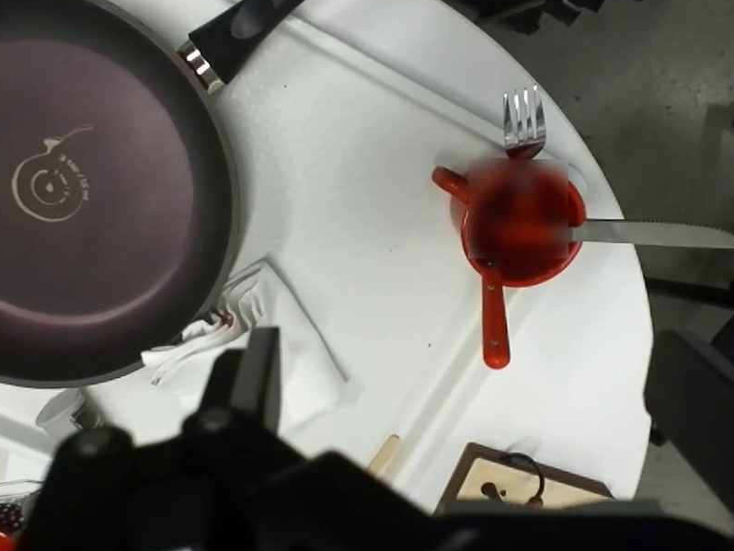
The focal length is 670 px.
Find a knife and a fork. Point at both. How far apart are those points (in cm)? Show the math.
Knife: at (649, 234), depth ≈ 45.1 cm
Fork: at (522, 119), depth ≈ 43.6 cm
Offset across the image ≈ 11.5 cm
Depth offset = 45.1 − 43.6 = 1.5 cm
Straight-line distance = √(offset across the image² + depth offset²) = √(11.5² + 1.5²) = 11.6 cm
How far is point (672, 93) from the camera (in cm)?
127.0
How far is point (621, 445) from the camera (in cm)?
63.7
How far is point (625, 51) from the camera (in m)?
1.245
